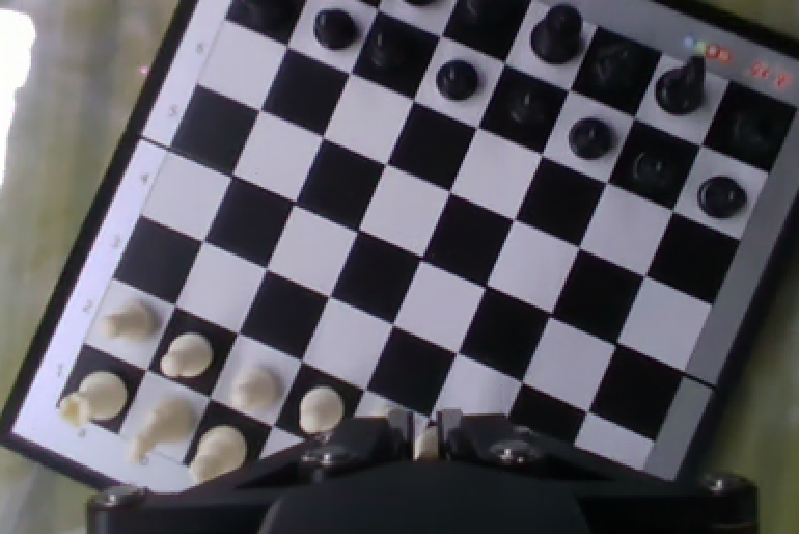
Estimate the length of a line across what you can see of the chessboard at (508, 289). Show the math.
Real size ≈ 20.8 cm
Edge pixels: (128, 129), (734, 385)
Apparent size = √((734 − 128)² + (385 − 129)²) = 658 px
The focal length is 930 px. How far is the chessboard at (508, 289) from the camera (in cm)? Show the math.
Depth = focal length × real size ÷ apparent size = 930 × 20.8 ÷ 658 = 29.4 cm
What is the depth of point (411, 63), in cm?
29.8
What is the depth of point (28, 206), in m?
0.319
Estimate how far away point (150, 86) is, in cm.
30.3
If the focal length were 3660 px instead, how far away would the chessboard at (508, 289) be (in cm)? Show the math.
Depth = focal length × real size ÷ apparent size = 3660 × 20.8 ÷ 658 = 115.7 cm
